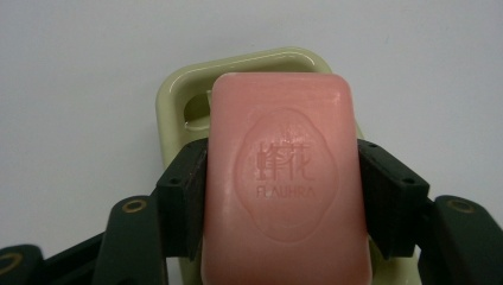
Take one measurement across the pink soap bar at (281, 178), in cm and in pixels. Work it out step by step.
Actual span ≈ 4.6 cm
Edges: (208, 178), (360, 178)
Span in pixels = 360 - 208 = 152 px
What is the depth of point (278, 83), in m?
0.08
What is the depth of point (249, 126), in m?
0.08
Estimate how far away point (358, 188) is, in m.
0.08
